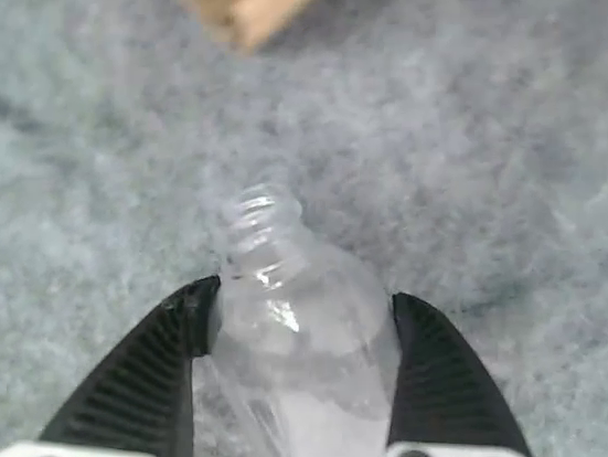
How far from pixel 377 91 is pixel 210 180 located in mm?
50

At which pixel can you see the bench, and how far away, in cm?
(488, 119), 13.6 cm

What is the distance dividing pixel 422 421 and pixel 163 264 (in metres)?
0.079

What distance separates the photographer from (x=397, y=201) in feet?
0.458

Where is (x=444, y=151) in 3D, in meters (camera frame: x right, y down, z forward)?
(0.039, -0.021, 0.137)

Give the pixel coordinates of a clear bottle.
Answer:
[295,363]

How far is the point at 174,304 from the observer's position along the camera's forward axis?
0.117 m

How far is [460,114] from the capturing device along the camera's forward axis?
13.5 cm

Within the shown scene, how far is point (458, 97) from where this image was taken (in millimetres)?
134

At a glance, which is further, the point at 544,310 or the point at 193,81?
the point at 544,310

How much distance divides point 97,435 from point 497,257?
0.379 feet

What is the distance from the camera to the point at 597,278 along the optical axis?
155mm

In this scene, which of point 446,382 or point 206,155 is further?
point 206,155

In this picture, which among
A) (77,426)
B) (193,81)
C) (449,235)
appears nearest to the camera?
(77,426)

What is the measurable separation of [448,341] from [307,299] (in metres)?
0.036

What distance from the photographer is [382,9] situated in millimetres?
125

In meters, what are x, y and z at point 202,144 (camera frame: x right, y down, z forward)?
(-0.026, -0.022, 0.128)

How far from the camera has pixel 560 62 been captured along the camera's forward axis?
0.442 feet

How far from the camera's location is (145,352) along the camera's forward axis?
10.1 centimetres
